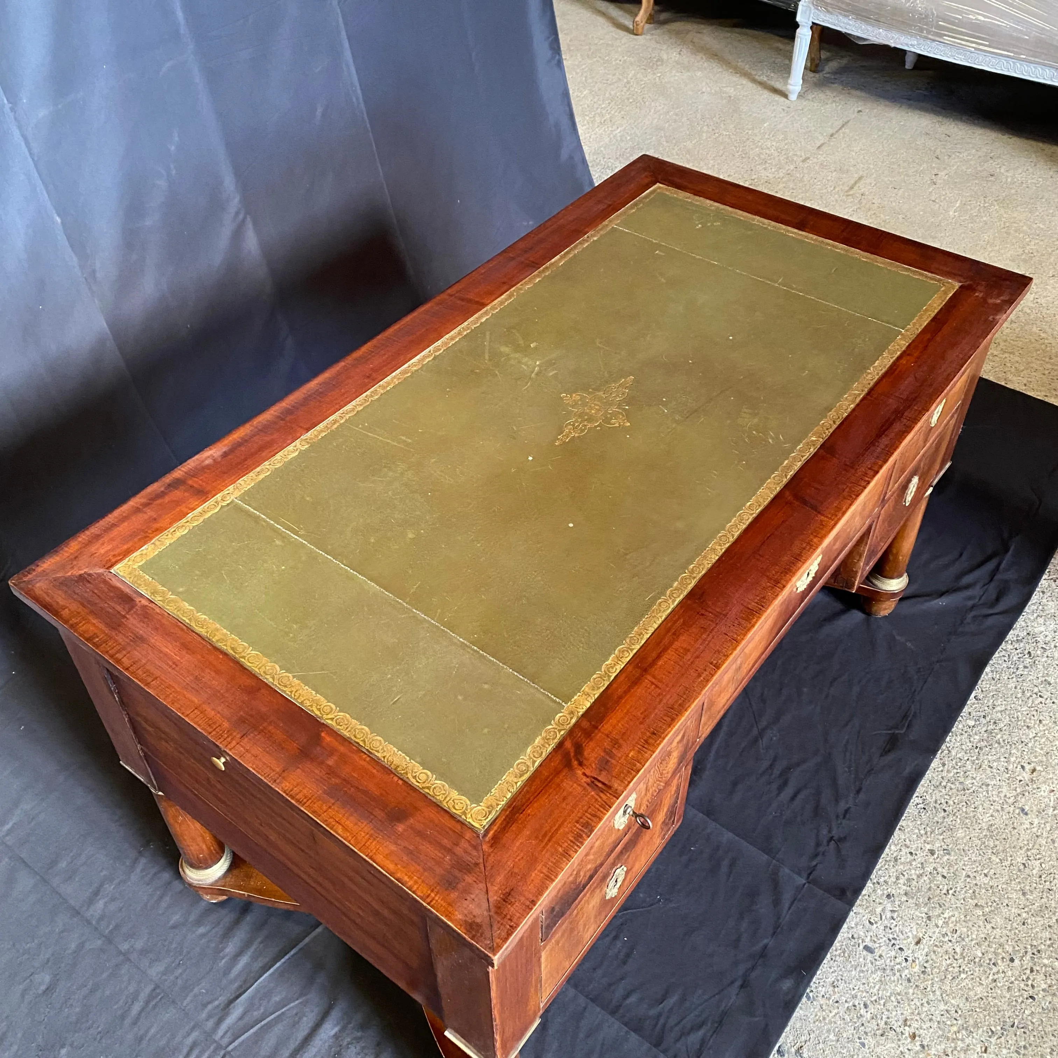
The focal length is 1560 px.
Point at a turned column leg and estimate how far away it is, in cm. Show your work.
Location: (894, 566)
Endpoints: (873, 616), (927, 493)
Size in the image = √((927 - 873)² + (616 - 493)²) = 134 px
Actual size ≈ 22.9 cm
Depth = focal length × actual size / size in the image = 1560 × 22.9 / 134 = 266.6 cm
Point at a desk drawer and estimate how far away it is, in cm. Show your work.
Location: (611, 888)
Endpoints: (541, 994), (689, 761)
Size in the image = √((689 - 541)² + (994 - 761)²) = 276 px
Actual size ≈ 34.1 cm
Depth = focal length × actual size / size in the image = 1560 × 34.1 / 276 = 192.7 cm
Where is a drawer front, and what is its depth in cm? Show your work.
Location: (286, 844)
Endpoints: (114, 682), (438, 1000)
Size in the image = √((438 - 114)² + (1000 - 682)²) = 454 px
Actual size ≈ 55.0 cm
Depth = focal length × actual size / size in the image = 1560 × 55.0 / 454 = 189.0 cm
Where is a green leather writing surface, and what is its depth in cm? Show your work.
Location: (537, 486)
Endpoints: (265, 676), (868, 257)
Size in the image = √((868 - 265)² + (676 - 257)²) = 734 px
Actual size ≈ 96.3 cm
Depth = focal length × actual size / size in the image = 1560 × 96.3 / 734 = 204.7 cm
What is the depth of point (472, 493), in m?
2.038
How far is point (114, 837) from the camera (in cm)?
241.0
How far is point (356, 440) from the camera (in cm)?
211.6
